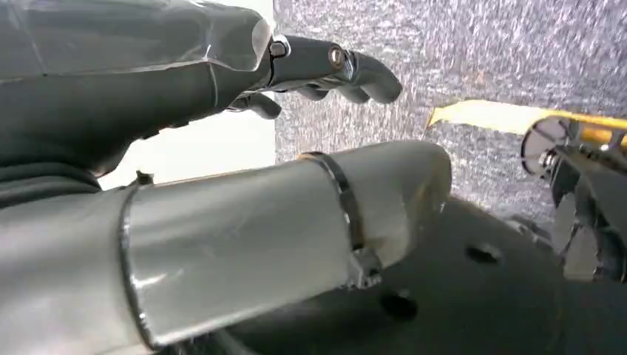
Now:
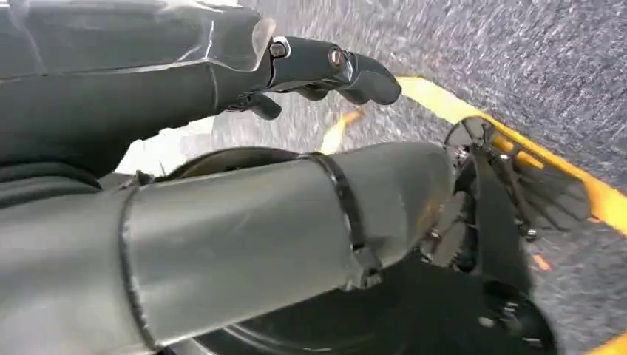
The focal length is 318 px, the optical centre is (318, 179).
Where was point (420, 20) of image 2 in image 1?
[447, 48]
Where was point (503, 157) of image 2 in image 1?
[604, 148]
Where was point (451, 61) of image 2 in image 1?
[495, 72]
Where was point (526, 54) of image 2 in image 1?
[581, 34]
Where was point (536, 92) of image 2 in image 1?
[613, 67]
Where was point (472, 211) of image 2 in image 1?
[593, 212]
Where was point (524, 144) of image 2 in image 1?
[624, 126]
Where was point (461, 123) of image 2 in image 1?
[532, 130]
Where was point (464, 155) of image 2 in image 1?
[552, 160]
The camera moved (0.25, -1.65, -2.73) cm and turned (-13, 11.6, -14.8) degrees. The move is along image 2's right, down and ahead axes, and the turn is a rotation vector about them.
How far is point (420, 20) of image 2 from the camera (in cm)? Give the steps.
Match in image 1: (447, 48)
Lens distortion: small
With the camera's turn undone = (447, 48) rotated by (13, -11.6, 14.8) degrees = (426, 1)
Parallax in y = 1 - 20 = -19 px
Pixels from centre = 1 - 179 = -178 px
Depth = (focal length * move down - pixels from centre * move ahead) / parallax = (318 * (-1.65) - (-178) * (-2.73)) / (-19) = (-524.7 - 485.94) / (-19) = -1010.64 / (-19) = 53.2 cm
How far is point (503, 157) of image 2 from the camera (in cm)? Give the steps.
Match in image 1: (604, 148)
Lens distortion: small
With the camera's turn undone = (604, 148) rotated by (13, -11.6, 14.8) degrees = (516, 142)
Parallax in y = 142 - 157 = -15 px
Pixels from centre = 142 - 179 = -37 px
Depth = (focal length * move down - pixels from centre * move ahead) / parallax = (318 * (-1.65) - (-37) * (-2.73)) / (-15) = (-524.7 - 101.01) / (-15) = -625.71 / (-15) = 41.7 cm
